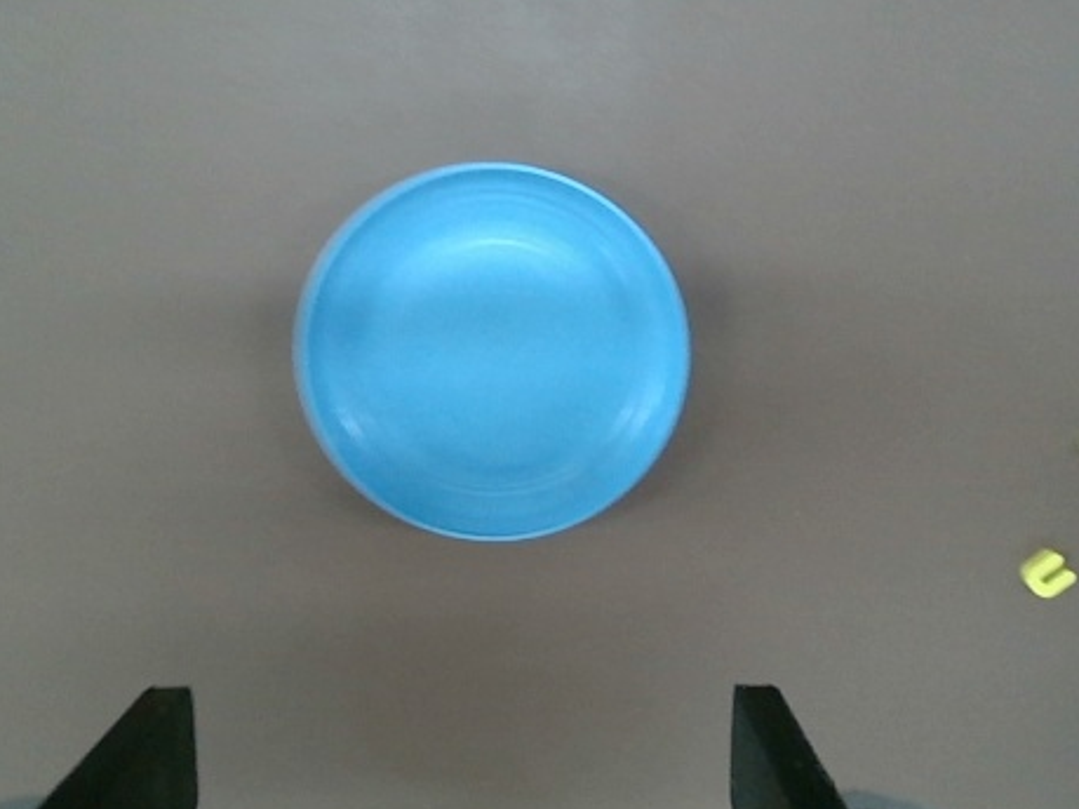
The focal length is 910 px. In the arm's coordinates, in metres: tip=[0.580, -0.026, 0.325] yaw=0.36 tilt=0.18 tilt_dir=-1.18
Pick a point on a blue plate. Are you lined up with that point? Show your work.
Blue plate: pixel (494, 337)
Going straight down, the gripper lands at: (500, 315)
Error right in the picture ~ -0.003 m
Error up in the picture ~ -0.012 m
Picture right, in the arm's axes = (cos(yaw), sin(yaw)) = (cos(0.36), sin(0.36)) = (0.936, 0.352)
Picture up, in the arm's axes = (-sin(yaw), cos(yaw)) = (-0.352, 0.936)
Move = error right * picture right + error up * picture up = -0.003 * (0.936, 0.352) + (-0.012) * (-0.352, 0.936) = (0.001, -0.012) m
New position = tip + move = (0.580, -0.026) + (0.001, -0.012) = (0.581, -0.038) m
Distance to move = sqrt(0.001**2 + (-0.012)**2) = 0.012 m
Lined up (within 0.02 m)? 0.012 < 0.02, so yes
